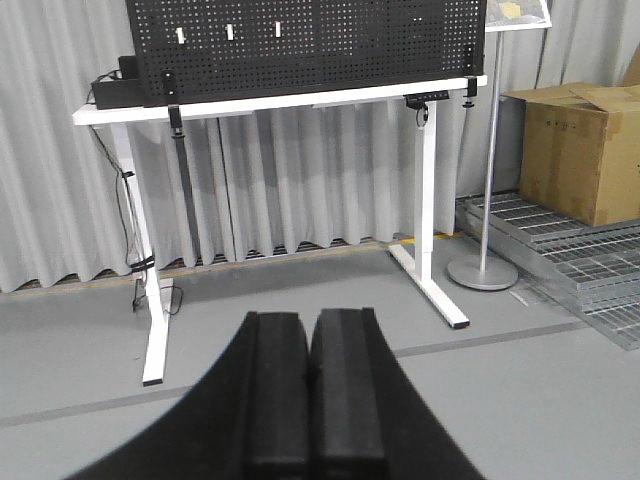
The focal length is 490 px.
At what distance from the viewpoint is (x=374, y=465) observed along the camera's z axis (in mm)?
73

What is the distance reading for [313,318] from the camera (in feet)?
5.95

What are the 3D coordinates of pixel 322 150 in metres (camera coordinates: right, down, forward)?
(0.064, -0.297, 2.154)

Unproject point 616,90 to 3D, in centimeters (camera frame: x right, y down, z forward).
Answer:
(119.5, -49.5, 191.8)

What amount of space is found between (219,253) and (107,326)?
584 mm

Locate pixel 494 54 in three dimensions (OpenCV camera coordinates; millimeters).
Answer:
(861, -756, 2286)

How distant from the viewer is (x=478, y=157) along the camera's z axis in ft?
8.13

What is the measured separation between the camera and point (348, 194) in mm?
2254

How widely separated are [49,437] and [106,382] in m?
0.23

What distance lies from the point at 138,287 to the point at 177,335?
42.2 cm

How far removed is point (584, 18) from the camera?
7.566 feet

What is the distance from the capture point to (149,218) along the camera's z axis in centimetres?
212.5

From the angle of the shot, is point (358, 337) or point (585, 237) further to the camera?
point (585, 237)

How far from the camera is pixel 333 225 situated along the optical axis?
2.33 metres

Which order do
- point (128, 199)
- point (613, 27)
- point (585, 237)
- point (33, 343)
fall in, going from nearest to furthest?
point (128, 199) → point (33, 343) → point (585, 237) → point (613, 27)

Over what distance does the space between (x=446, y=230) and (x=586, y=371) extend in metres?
1.02

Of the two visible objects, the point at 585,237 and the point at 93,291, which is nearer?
the point at 585,237

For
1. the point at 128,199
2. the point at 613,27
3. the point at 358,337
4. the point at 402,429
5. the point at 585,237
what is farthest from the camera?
the point at 613,27

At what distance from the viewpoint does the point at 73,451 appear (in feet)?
4.26

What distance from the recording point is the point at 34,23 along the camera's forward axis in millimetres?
1838

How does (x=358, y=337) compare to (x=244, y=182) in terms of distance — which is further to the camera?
(x=244, y=182)

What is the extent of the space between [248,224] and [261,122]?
0.47 m

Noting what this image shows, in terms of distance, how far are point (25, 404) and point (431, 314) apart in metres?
1.35
